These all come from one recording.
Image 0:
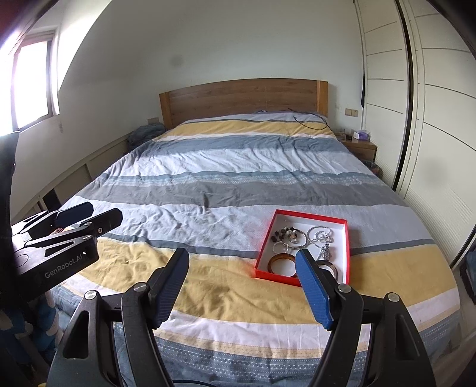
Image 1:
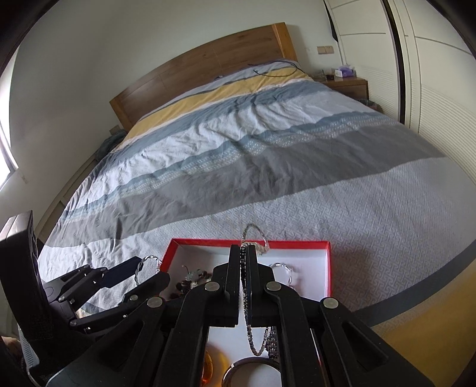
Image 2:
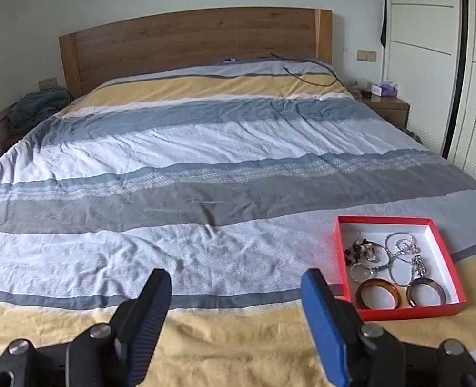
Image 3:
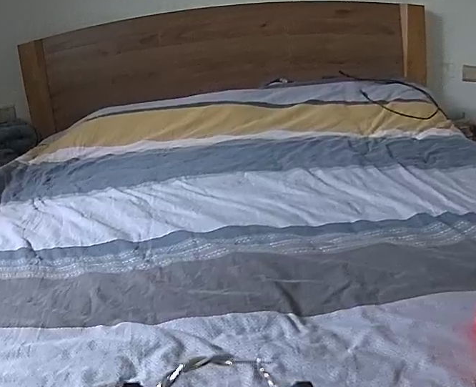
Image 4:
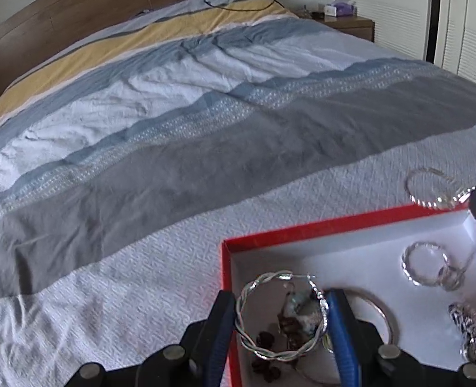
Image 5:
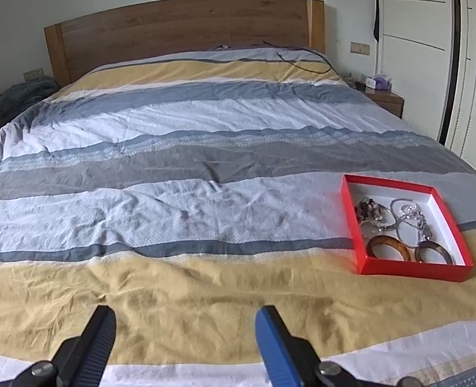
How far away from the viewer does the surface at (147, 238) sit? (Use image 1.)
Around 32.0 cm
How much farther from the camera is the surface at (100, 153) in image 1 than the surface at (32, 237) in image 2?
97.0 cm
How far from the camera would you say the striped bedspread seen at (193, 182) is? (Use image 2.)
Around 69.5 cm
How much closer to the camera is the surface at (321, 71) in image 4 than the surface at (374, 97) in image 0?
81.1 cm
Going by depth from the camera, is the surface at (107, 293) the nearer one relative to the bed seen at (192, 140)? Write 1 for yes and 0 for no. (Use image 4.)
1
